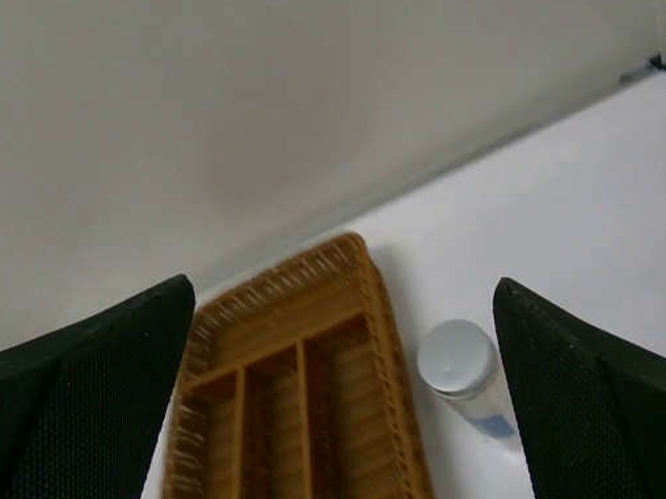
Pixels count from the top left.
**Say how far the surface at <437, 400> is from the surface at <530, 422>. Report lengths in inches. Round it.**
Approx. 17 inches

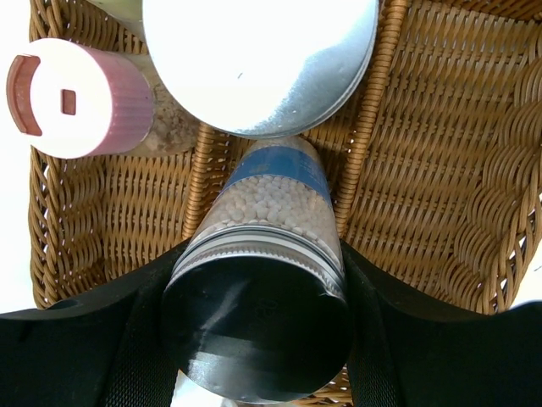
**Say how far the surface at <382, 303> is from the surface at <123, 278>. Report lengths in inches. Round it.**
Approx. 3 inches

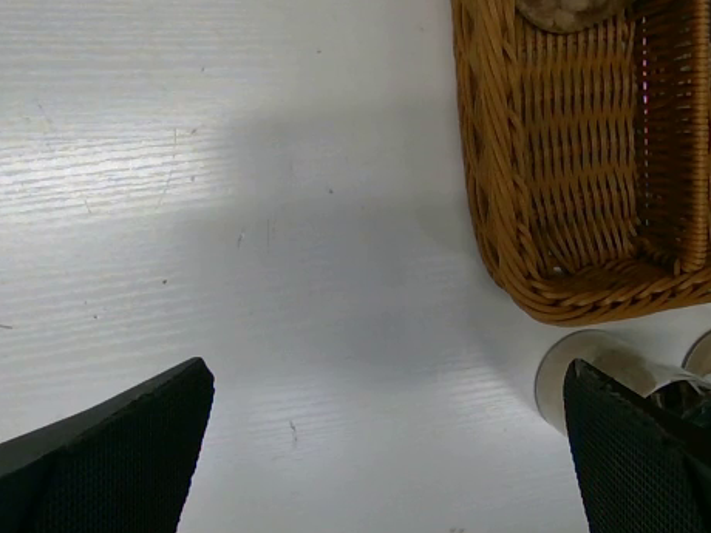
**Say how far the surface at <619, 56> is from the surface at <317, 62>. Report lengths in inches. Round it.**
Approx. 6 inches

